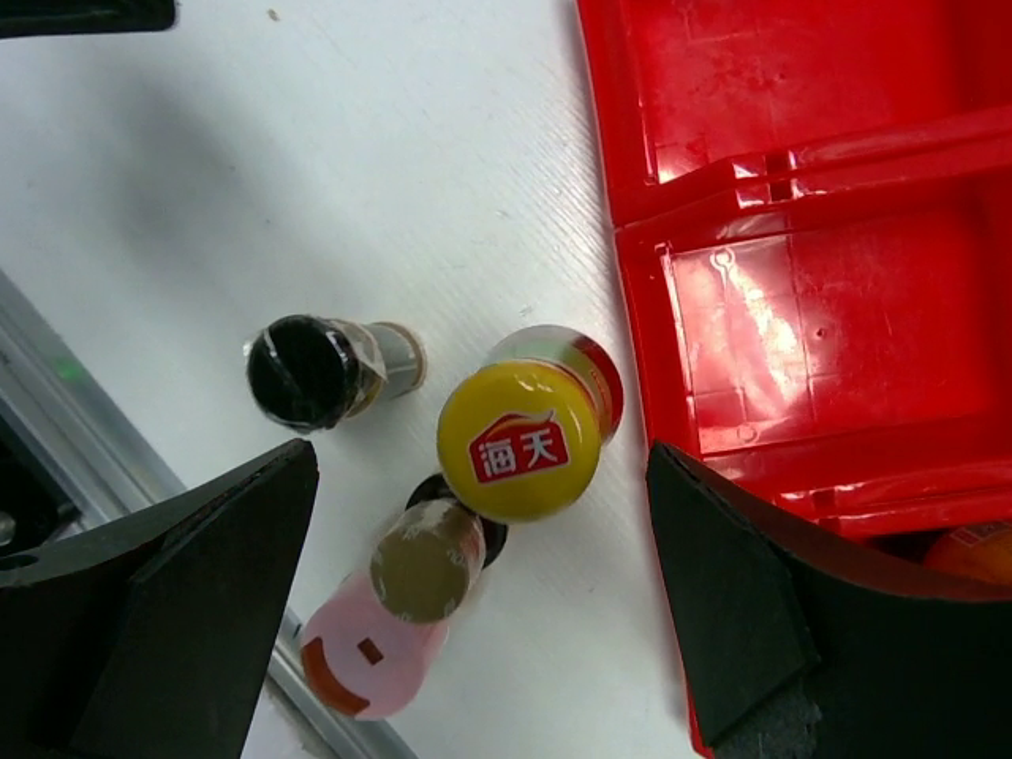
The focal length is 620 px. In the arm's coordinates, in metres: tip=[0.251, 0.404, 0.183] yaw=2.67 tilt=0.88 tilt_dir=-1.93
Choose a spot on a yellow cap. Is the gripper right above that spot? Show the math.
Yellow cap: pixel (519, 440)
Going straight down, the gripper lands at: (480, 457)
Offset right in the picture ≈ 0.012 m
Offset up in the picture ≈ 0.007 m
Picture right, in the arm's axes = (cos(yaw), sin(yaw)) = (cos(2.67), sin(2.67)) = (-0.891, 0.454)
Picture up, in the arm's axes = (-sin(yaw), cos(yaw)) = (-0.454, -0.891)
Move = offset right × picture right + offset up × picture up = 0.012 × (-0.891, 0.454) + 0.007 × (-0.454, -0.891) = (-0.014, -0.001) m
Target = tip + move = (0.251, 0.404) + (-0.014, -0.001) = (0.237, 0.403) m
Distance to move = √((-0.014)² + (-0.001)²) = 0.014 m
Lined up (within 0.02 m)? 0.014 < 0.02, so yes
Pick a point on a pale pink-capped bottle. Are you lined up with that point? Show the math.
Pale pink-capped bottle: pixel (364, 657)
Going straight down, the gripper lands at: (480, 457)
Offset right in the picture ≈ -0.053 m
Offset up in the picture ≈ -0.080 m
Picture right, in the arm's axes = (cos(yaw), sin(yaw)) = (cos(2.67), sin(2.67)) = (-0.891, 0.454)
Picture up, in the arm's axes = (-sin(yaw), cos(yaw)) = (-0.454, -0.891)
Move = offset right × picture right + offset up × picture up = -0.053 × (-0.891, 0.454) + (-0.080) × (-0.454, -0.891) = (0.084, 0.047) m
Target = tip + move = (0.251, 0.404) + (0.084, 0.047) = (0.335, 0.451) m
Distance to move = √(0.084² + 0.047²) = 0.096 m
Lined up (within 0.02 m)? 0.096 ≥ 0.02, so no
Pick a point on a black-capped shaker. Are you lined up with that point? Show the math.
Black-capped shaker: pixel (310, 370)
Going straight down, the gripper lands at: (480, 457)
Offset right in the picture ≈ -0.069 m
Offset up in the picture ≈ 0.022 m
Picture right, in the arm's axes = (cos(yaw), sin(yaw)) = (cos(2.67), sin(2.67)) = (-0.891, 0.454)
Picture up, in the arm's axes = (-sin(yaw), cos(yaw)) = (-0.454, -0.891)
Move = offset right × picture right + offset up × picture up = -0.069 × (-0.891, 0.454) + 0.022 × (-0.454, -0.891) = (0.051, -0.051) m
Target = tip + move = (0.251, 0.404) + (0.051, -0.051) = (0.302, 0.353) m
Distance to move = √(0.051² + (-0.051)²) = 0.072 m
Lined up (within 0.02 m)? 0.072 ≥ 0.02, so no
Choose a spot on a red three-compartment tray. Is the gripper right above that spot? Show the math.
Red three-compartment tray: pixel (821, 236)
Going straight down, the gripper lands at: (480, 457)
Offset right in the picture ≈ 0.132 m
Offset up in the picture ≈ 0.086 m
Picture right, in the arm's axes = (cos(yaw), sin(yaw)) = (cos(2.67), sin(2.67)) = (-0.891, 0.454)
Picture up, in the arm's axes = (-sin(yaw), cos(yaw)) = (-0.454, -0.891)
Move = offset right × picture right + offset up × picture up = 0.132 × (-0.891, 0.454) + 0.086 × (-0.454, -0.891) = (-0.157, -0.017) m
Target = tip + move = (0.251, 0.404) + (-0.157, -0.017) = (0.094, 0.387) m
Distance to move = √((-0.157)² + (-0.017)²) = 0.158 m
Lined up (within 0.02 m)? 0.158 ≥ 0.02, so no
